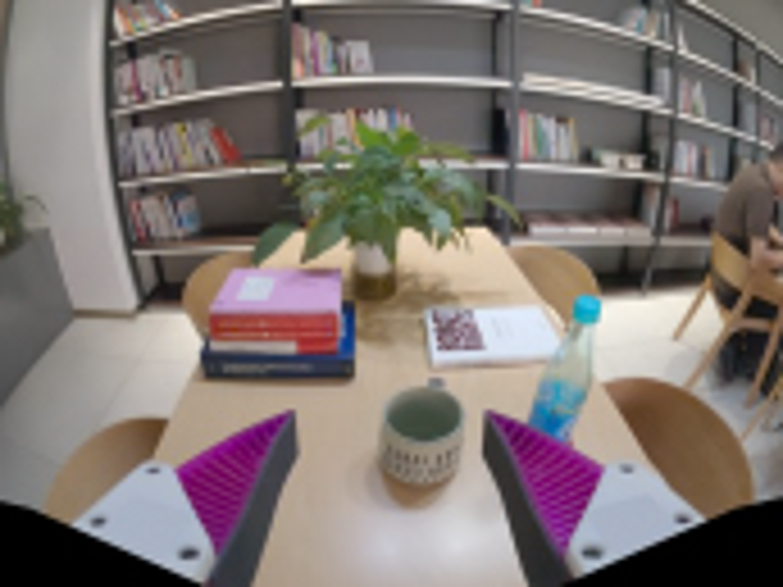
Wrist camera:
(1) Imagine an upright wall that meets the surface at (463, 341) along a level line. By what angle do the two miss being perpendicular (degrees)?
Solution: 2
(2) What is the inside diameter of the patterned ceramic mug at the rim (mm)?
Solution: 88
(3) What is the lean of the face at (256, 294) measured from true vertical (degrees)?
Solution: 89
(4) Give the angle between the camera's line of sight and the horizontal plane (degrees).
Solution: 28
